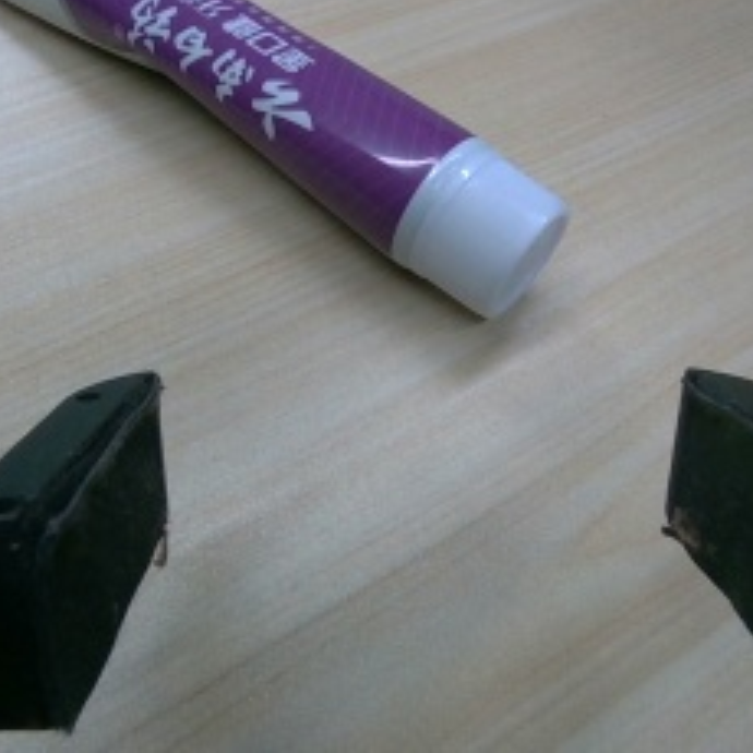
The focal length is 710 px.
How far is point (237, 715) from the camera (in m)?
0.109
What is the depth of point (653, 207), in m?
0.171
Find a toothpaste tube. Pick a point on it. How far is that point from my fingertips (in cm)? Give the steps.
Where the fingertips would meet: pixel (424, 407), depth ≈ 11.4 cm
Toothpaste tube: pixel (394, 168), depth ≈ 13.5 cm
Ahead = object depth − fingertip depth = 13.5 − 11.4 = 2.1 cm
Right of the fingertips ≈ -0.4 cm
Down from the fingertips ≈ -4.4 cm
Straight-line distance = √(ahead² + right² + down²) = √(2.1² + (-0.4)² + (-4.4)²) = 4.9 cm
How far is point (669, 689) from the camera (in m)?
0.116
